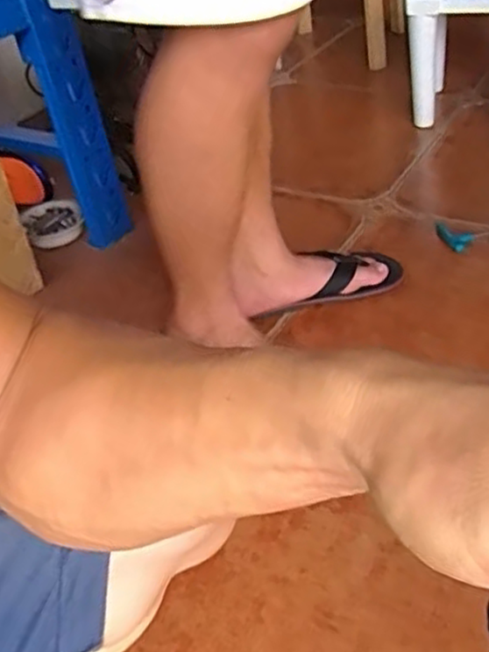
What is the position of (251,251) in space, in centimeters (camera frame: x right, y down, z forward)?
(1.1, -9.2, 86.2)

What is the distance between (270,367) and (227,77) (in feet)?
1.354

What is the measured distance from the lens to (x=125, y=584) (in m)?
0.377

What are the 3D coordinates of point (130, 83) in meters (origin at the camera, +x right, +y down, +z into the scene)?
(-0.206, -0.450, 1.308)

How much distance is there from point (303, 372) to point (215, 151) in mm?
430

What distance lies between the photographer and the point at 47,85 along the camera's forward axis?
1.005 metres

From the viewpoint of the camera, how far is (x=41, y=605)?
36.4 cm

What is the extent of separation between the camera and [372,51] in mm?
1591

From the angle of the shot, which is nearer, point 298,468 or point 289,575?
point 298,468

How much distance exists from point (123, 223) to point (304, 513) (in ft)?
2.038

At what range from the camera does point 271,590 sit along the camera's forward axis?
68.7 centimetres

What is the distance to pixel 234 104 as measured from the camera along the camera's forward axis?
0.593 meters

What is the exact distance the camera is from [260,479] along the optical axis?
0.244 metres

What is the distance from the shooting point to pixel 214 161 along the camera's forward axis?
0.621m

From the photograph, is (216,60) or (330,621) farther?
(330,621)

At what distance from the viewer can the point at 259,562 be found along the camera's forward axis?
27.94 inches

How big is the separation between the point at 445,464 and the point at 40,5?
0.939m

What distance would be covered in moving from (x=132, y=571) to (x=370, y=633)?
34.3cm

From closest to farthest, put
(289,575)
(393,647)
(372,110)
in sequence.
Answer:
(393,647) → (289,575) → (372,110)

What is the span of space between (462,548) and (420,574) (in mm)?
549

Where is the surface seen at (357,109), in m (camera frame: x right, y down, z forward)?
(0.256, -0.484, 1.523)

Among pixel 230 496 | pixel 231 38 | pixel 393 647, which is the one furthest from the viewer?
pixel 393 647

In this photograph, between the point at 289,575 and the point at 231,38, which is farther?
the point at 289,575
